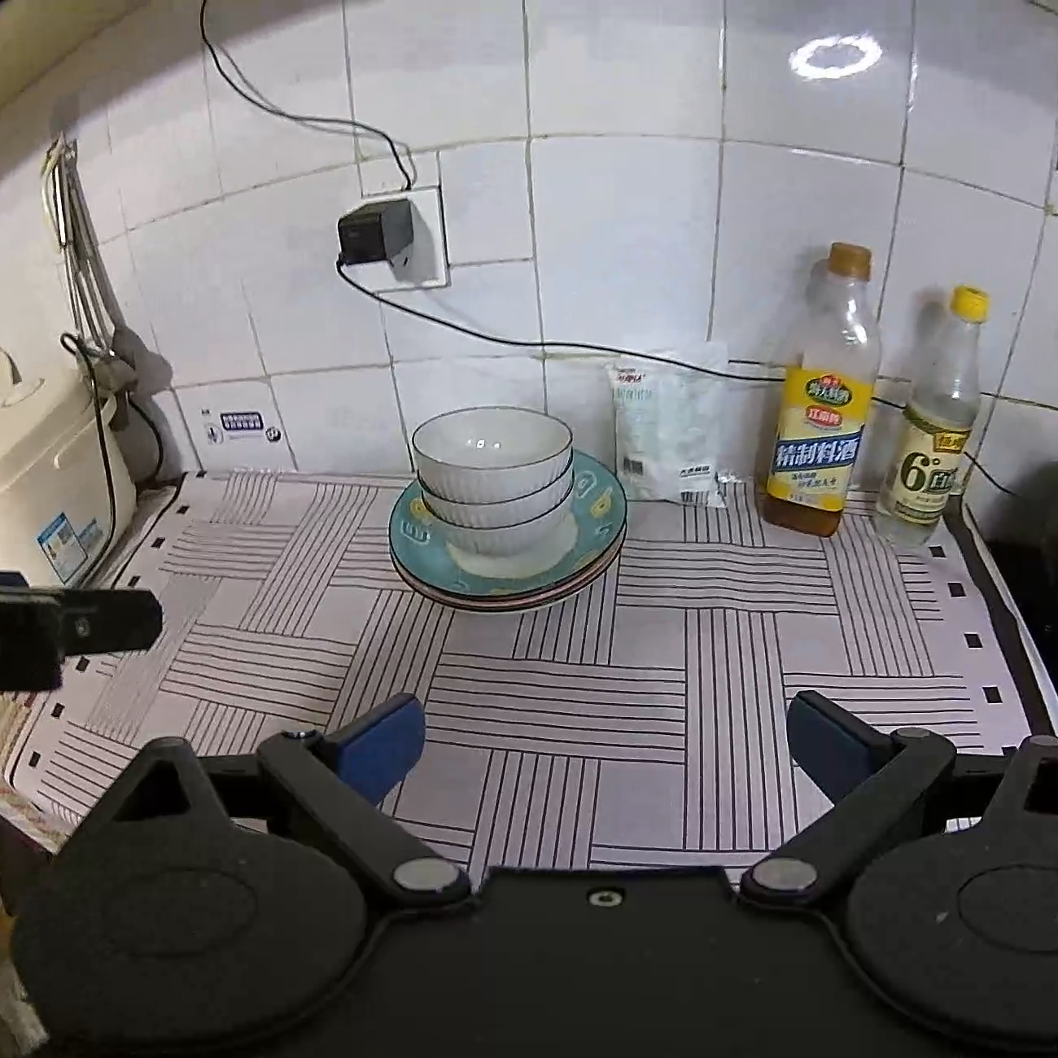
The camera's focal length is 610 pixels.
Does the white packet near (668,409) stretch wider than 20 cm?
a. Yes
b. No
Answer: b
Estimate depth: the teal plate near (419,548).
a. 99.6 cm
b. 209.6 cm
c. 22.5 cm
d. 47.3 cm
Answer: d
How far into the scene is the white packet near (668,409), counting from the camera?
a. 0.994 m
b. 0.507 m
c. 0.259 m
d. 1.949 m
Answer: b
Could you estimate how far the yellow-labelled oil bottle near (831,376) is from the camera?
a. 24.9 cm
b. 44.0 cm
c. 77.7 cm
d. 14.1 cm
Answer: b
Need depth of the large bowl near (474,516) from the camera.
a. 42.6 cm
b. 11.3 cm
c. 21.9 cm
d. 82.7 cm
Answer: a
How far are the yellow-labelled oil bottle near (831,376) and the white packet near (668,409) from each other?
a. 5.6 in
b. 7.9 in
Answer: a
